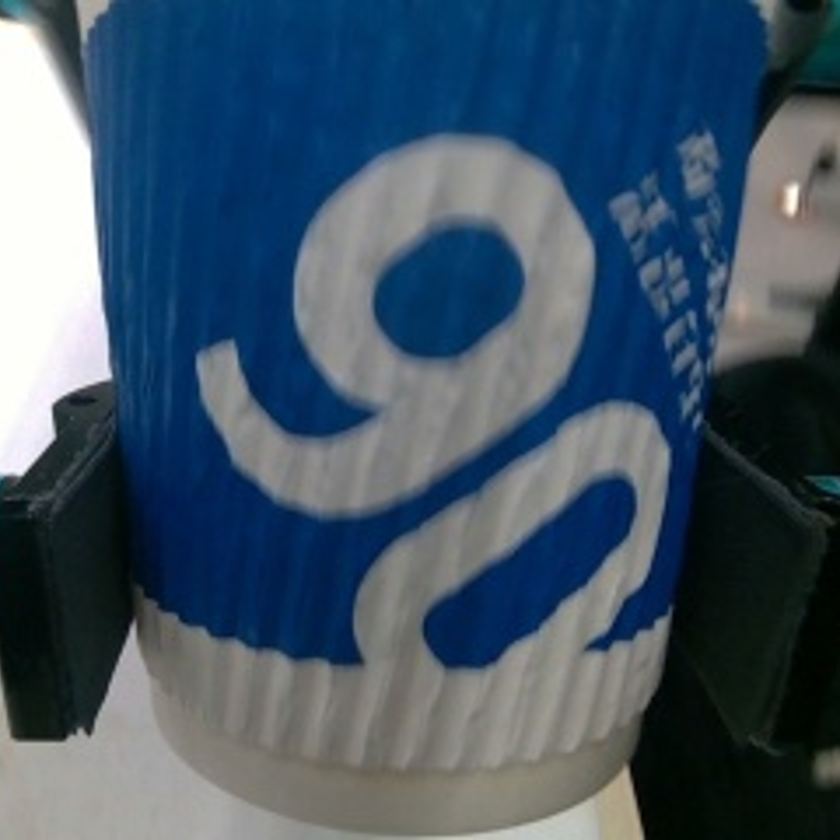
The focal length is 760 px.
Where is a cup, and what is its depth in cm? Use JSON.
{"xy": [418, 183], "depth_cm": 5.9}
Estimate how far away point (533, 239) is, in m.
0.060
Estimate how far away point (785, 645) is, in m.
0.071
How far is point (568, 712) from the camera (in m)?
0.075
